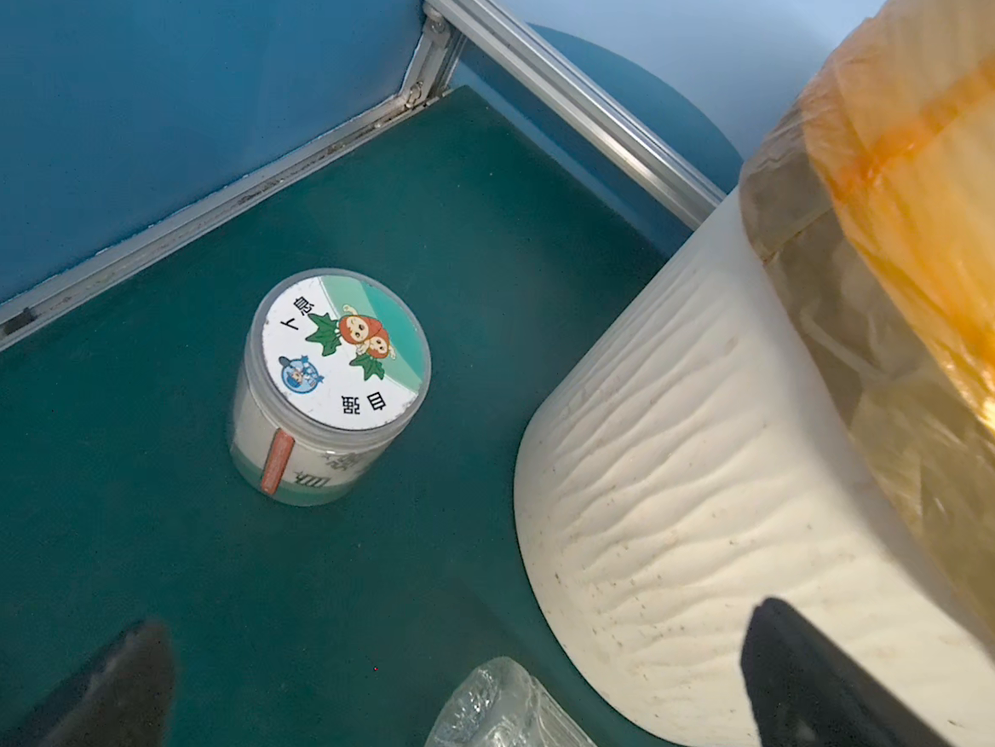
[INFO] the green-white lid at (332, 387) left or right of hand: left
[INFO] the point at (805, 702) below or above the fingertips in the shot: below
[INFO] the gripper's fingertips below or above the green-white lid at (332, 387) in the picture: below
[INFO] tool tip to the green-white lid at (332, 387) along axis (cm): 13.4
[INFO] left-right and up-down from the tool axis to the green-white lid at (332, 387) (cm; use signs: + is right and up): (-4.9, -5.2)
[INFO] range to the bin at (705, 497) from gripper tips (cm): 14.8
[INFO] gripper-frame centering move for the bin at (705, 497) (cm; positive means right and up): (9.4, -6.8)
